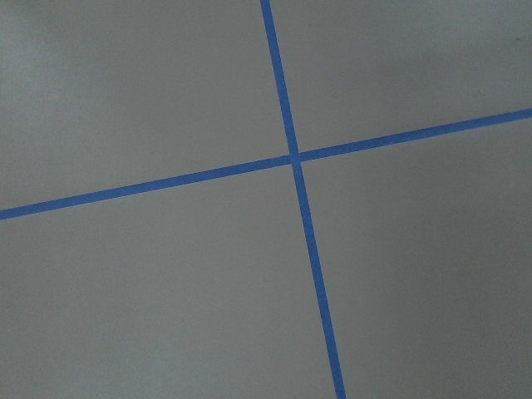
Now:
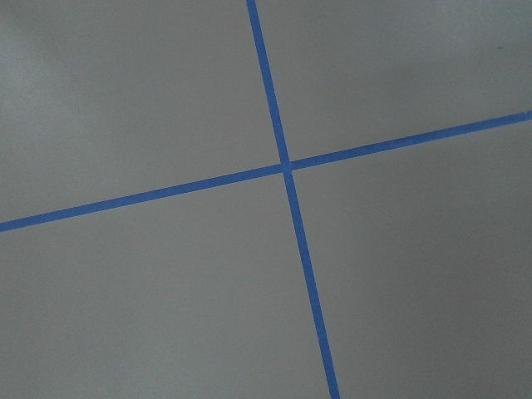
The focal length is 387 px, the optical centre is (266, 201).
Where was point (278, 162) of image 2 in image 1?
[287, 153]
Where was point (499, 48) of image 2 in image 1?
[517, 41]
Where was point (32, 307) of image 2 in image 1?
[30, 298]
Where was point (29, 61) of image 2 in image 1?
[30, 42]
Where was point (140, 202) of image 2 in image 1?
[143, 192]
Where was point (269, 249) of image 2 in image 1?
[276, 243]
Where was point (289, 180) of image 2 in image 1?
[298, 172]
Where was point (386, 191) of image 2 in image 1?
[398, 185]
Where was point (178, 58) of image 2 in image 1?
[185, 43]
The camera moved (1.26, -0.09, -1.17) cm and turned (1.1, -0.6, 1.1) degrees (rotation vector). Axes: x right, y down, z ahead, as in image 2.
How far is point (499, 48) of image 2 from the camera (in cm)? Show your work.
Same point in image 1: (517, 41)
Lens distortion: small
Corrected for the turn = (517, 41) rotated by (-1.1, 0.6, -1.1) degrees = (518, 44)
Shift in x = 518 - 499 = 19 px
Pixels from centre = 518 - 266 = 252 px
Depth = (focal length · move right - pixels from centre · move ahead) / shift = (387 · 1.26 - 252 · (-1.17)) / 19 = (487.62 - (-294.84)) / 19 = 782.46 / 19 = 41.2 cm
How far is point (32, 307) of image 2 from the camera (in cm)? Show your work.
Same point in image 1: (30, 298)
Lens distortion: small
Corrected for the turn = (30, 298) rotated by (-1.1, 0.6, -1.1) degrees = (36, 310)
Shift in x = 36 - 32 = 4 px, too small to triangulate
Estimated depth ≈ 41.8 cm
